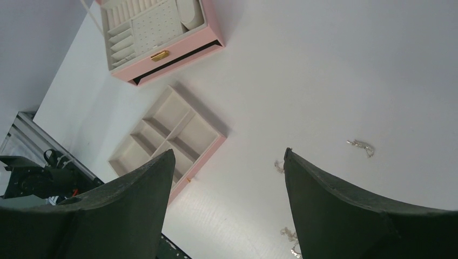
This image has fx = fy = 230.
how much do we shift the wrist sideways to center the fingers on the beige six-compartment tray at [172, 127] -> It comes to 0.121 m to the left.
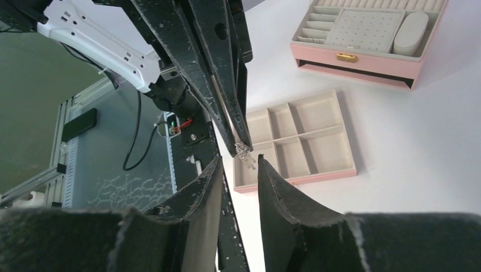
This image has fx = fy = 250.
how much do we shift the wrist sideways to center the fingers on the pink box at [379, 66] -> It comes to 0.239 m to the right.
